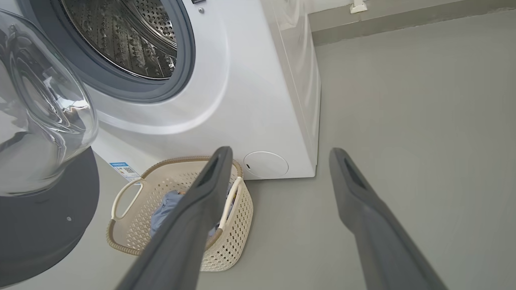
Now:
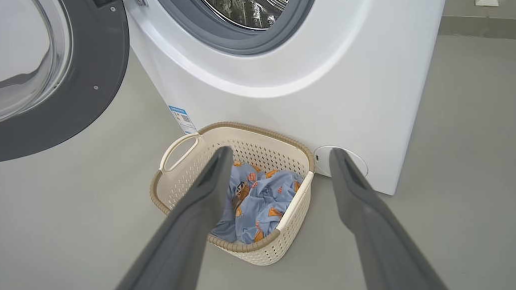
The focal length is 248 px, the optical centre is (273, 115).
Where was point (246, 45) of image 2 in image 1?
[160, 93]
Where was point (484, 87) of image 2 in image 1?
[369, 74]
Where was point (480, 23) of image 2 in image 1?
[357, 26]
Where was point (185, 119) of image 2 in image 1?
[128, 171]
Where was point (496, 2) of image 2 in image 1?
[365, 7]
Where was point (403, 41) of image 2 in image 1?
[258, 64]
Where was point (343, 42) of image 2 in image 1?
[224, 74]
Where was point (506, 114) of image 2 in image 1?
[386, 90]
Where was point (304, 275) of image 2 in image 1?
[257, 265]
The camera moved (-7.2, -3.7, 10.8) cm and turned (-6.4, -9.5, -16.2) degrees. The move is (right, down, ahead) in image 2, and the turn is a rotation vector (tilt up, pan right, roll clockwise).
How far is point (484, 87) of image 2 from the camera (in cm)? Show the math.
Same point in image 1: (369, 74)
Lens distortion: too large to triangulate
Depth by eye ≈ 66.0 cm
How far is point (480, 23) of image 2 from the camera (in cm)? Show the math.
Same point in image 1: (357, 26)
Lens distortion: too large to triangulate
Depth by eye ≈ 80.7 cm
